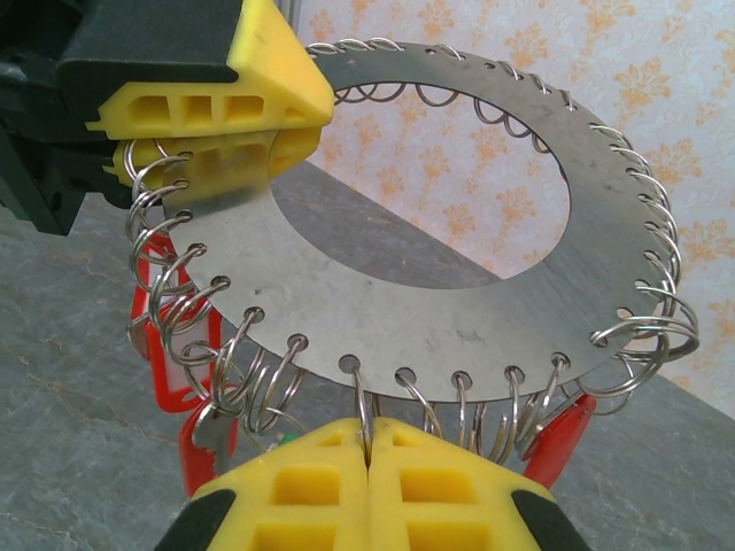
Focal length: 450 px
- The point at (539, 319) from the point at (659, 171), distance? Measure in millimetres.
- 511 mm
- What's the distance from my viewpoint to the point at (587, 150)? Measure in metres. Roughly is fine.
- 0.14 m
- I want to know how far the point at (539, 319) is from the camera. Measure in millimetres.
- 101 mm
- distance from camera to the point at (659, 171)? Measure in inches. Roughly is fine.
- 20 in
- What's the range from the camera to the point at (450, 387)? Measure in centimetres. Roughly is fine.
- 9 cm
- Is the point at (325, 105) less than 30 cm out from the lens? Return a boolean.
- true
